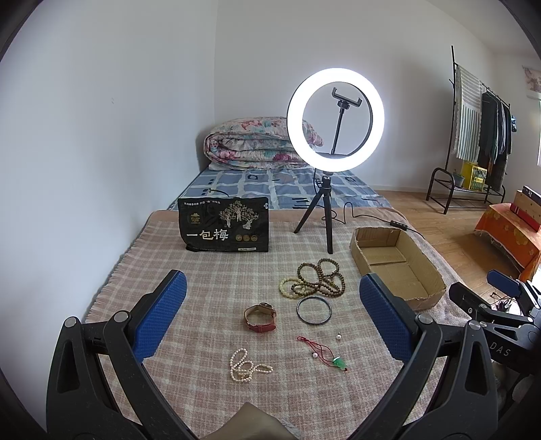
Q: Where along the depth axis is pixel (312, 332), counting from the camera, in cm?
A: 33.1 centimetres.
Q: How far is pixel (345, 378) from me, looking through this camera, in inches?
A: 9.4 inches.
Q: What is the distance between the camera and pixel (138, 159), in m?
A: 0.581 metres.
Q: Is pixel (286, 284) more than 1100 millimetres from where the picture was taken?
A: No.
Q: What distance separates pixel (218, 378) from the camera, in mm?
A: 245 millimetres.
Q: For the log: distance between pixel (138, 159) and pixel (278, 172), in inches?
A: 32.9 inches.
